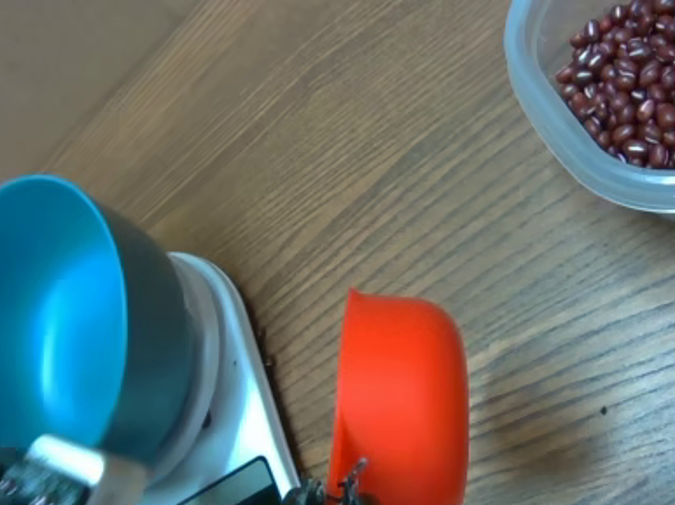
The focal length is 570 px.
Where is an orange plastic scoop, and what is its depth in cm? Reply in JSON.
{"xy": [404, 373], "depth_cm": 12.1}
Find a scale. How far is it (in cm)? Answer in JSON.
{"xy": [224, 472], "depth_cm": 29.3}
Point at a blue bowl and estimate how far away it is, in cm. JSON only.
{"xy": [55, 343], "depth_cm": 35.5}
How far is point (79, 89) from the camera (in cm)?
48.8
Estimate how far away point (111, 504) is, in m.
0.20
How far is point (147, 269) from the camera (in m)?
0.26
